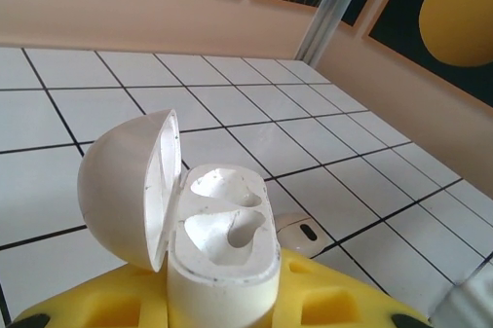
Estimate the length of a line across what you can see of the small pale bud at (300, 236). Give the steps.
Actual span ≈ 4.8 cm
Edge pixels: (280, 215), (317, 253)
Span in pixels = √((317 − 280)² + (253 − 215)²) = 53 px
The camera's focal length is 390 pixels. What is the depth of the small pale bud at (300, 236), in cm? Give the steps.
Distance from the camera = focal length × actual span / span in pixels = 390 × 4.8 / 53 = 35.3 cm
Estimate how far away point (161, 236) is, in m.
0.072
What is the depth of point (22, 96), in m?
0.411
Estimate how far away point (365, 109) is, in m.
0.761
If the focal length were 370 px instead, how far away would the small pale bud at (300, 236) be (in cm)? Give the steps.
Distance from the camera = focal length × actual span / span in pixels = 370 × 4.8 / 53 = 33.5 cm
